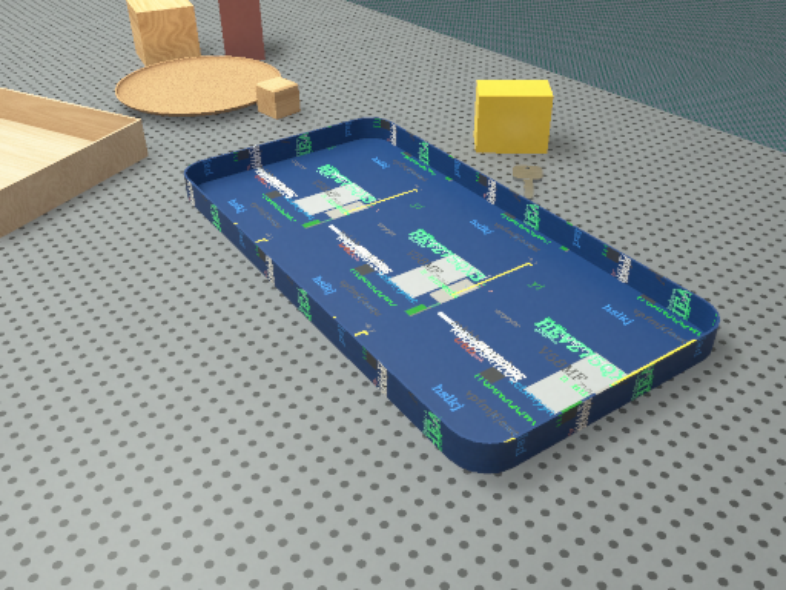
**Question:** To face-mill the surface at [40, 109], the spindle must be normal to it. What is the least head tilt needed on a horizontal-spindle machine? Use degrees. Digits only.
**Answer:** 0

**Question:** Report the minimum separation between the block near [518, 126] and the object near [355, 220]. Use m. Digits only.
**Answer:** 0.048

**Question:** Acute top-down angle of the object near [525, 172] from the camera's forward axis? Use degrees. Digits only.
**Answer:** 8

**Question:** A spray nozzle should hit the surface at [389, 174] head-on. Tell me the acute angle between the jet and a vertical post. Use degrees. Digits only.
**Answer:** 0

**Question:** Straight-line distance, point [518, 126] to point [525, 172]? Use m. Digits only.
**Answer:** 0.049

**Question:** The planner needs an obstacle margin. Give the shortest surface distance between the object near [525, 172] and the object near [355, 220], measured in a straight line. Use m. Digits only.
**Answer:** 0.023

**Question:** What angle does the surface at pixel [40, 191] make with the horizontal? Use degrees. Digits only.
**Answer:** 90

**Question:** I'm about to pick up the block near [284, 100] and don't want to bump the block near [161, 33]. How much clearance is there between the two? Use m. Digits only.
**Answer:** 0.168

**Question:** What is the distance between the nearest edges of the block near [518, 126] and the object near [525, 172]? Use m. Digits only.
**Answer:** 0.030

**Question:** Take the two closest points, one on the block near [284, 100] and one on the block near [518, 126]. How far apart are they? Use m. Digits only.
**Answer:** 0.169

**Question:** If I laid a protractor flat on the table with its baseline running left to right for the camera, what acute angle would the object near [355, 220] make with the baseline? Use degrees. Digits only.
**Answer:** 56

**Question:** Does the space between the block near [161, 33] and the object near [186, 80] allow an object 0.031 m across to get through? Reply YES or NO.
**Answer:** NO.

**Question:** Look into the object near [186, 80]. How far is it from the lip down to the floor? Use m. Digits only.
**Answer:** 0.009

